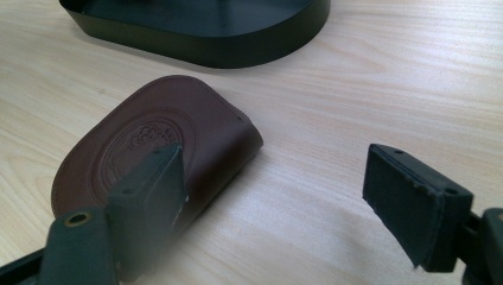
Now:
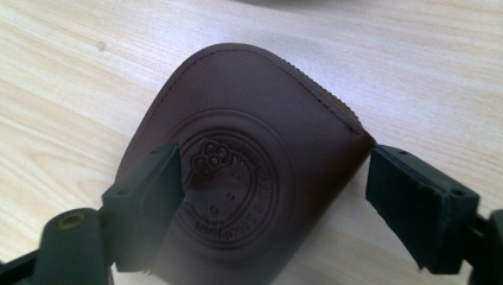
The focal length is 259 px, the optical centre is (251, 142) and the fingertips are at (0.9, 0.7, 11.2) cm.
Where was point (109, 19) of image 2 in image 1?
[114, 78]
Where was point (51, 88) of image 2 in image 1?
[53, 114]
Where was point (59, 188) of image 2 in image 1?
[18, 183]
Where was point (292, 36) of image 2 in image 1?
[226, 89]
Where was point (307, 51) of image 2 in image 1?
[233, 97]
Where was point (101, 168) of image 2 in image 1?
[57, 166]
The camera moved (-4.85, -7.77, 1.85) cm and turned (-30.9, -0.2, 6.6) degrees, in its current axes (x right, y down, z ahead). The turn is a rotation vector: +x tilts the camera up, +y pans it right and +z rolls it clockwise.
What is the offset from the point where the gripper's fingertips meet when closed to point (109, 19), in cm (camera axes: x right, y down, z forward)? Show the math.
Same point in image 1: (114, 78)
Lens distortion: small
Corrected for the turn = (114, 78) rotated by (30.9, 0.2, -6.6) degrees = (51, -88)
Disparity in y = -88 - 19 = -107 px
Pixels from centre = -88 - 142 = -230 px
Depth = (focal length * move down - pixels from centre * move ahead) / disparity = (259 * (-7.77) - (-230) * 1.85) / (-107) = (-2012.43 - (-425.5)) / (-107) = -1586.93 / (-107) = 14.8 cm
Right of the camera = (x - centre x) * depth / focal length = (109 - 251) * 14.8 / 259 = -8.1 cm
Down from the camera = (y - centre y) * depth / focal length = (19 - 142) * 14.8 / 259 = -7.0 cm
Offset = (right, down, depth) - fingertips = (-8.1, -7.0, 14.8) - (0.9, 0.7, 11.2) = (-9.0, -7.7, 3.6) cm
Is that point where the fingertips would close? no
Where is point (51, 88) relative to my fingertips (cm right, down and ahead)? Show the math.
Same point in image 1: (53, 114)
Lens distortion: small
Corrected for the turn = (53, 114) rotated by (30.9, 0.2, -6.6) degrees = (1, -21)
Disparity in y = -21 - 88 = -109 px
Pixels from centre = -21 - 142 = -163 px
Depth = (focal length * move down - pixels from centre * move ahead) / disparity = (259 * (-7.77) - (-163) * 1.85) / (-109) = (-2012.43 - (-301.55)) / (-109) = -1710.88 / (-109) = 15.7 cm
Right of the camera = (x - centre x) * depth / focal length = (51 - 251) * 15.7 / 259 = -12.1 cm
Down from the camera = (y - centre y) * depth / focal length = (88 - 142) * 15.7 / 259 = -3.3 cm
Offset = (right, down, depth) - fingertips = (-12.1, -3.3, 15.7) - (0.9, 0.7, 11.2) = (-13.0, -4.0, 4.5) cm
Is that point where the fingertips would close? no
